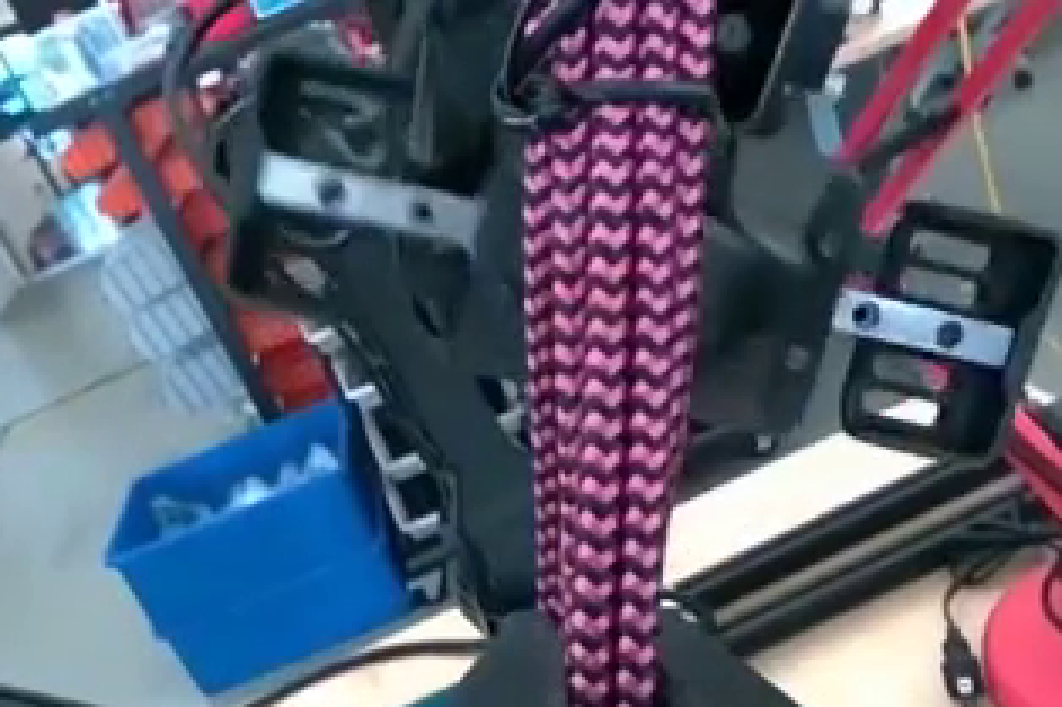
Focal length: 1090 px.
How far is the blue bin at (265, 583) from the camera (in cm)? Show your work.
Actual span ≈ 52.9 cm
Opposite edges: (140, 601), (375, 504)
Span in the image = √((375 − 140)² + (601 − 504)²) = 254 px
Depth = focal length × actual span ÷ span in the image = 1090 × 52.9 ÷ 254 = 227.0 cm
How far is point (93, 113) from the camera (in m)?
2.376
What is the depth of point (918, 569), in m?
0.651
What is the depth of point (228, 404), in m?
2.806
